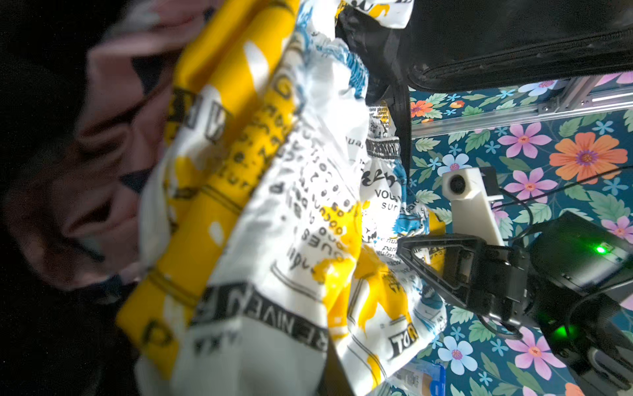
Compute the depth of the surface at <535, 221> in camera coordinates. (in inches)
22.4 in

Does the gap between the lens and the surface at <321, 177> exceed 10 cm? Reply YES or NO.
NO

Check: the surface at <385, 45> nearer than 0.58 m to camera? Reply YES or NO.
YES

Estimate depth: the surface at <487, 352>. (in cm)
58.4 cm

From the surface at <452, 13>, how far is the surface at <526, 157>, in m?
0.570 m

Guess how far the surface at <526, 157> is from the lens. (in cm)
59.8 cm

